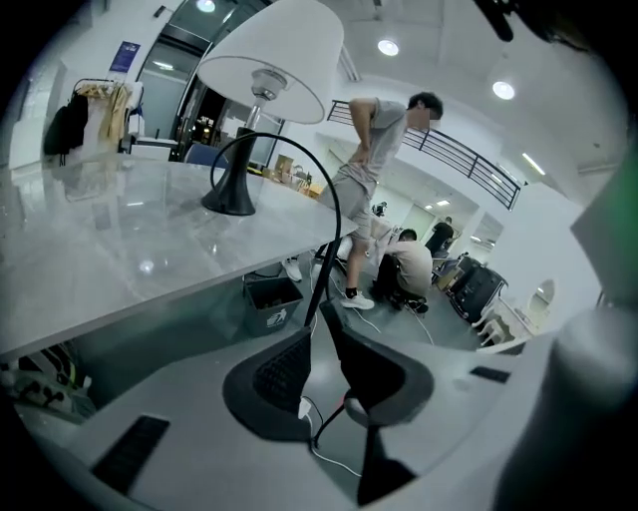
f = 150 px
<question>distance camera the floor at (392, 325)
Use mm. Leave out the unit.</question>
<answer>1279</answer>
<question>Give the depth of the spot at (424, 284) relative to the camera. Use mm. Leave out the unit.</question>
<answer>1345</answer>
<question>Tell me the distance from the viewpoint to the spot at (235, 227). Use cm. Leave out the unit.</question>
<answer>18.9</answer>
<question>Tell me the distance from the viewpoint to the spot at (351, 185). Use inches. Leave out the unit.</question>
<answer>34.5</answer>
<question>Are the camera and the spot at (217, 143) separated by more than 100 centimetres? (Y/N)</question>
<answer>Y</answer>
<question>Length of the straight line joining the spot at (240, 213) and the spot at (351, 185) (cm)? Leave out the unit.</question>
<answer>81.1</answer>
